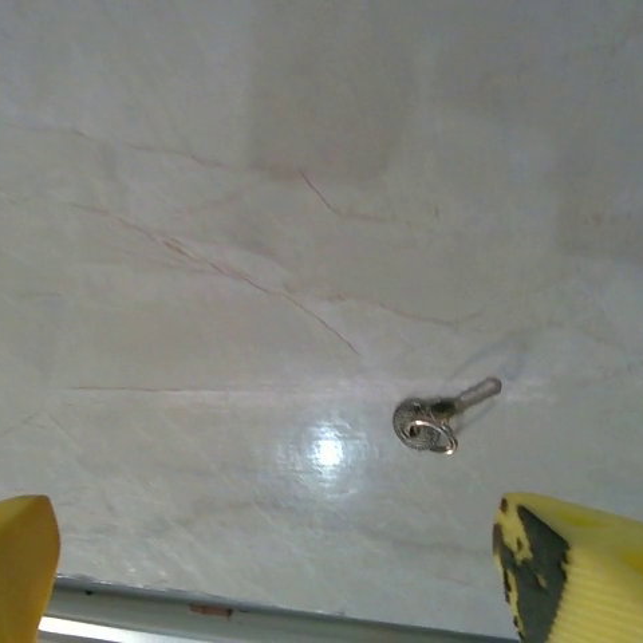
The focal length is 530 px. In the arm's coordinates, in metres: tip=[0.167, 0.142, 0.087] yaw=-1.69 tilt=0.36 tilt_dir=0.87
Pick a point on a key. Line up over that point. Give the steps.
Key: pixel (440, 418)
Spot straight below the gripper: (348, 370)
Error right in the image: about 0.029 m
Error up in the image: about -0.013 m
Image right, in the arm's axes = (cos(yaw), sin(yaw)) = (cos(-1.69), sin(-1.69)) = (-0.119, -0.993)
Image up, in the arm's axes = (-sin(yaw), cos(yaw)) = (0.993, -0.119)
Move = error right * image right + error up * image up = 0.029 * (-0.119, -0.993) + (-0.013) * (0.993, -0.119) = (-0.016, -0.027) m
Target = tip + move = (0.167, 0.142) + (-0.016, -0.027) = (0.151, 0.115) m
Length of the move = sqrt((-0.016)^2 + (-0.027)^2) = 0.031 m
Lined up already (within 0.02 m)? 0.031 >= 0.02, so no
